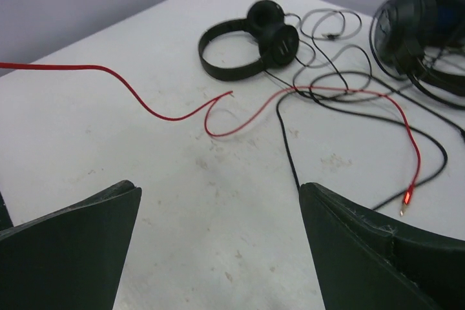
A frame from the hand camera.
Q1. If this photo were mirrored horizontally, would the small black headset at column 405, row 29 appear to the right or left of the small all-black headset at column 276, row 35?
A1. left

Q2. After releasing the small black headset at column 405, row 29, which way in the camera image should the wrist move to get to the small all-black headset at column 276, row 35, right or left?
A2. left

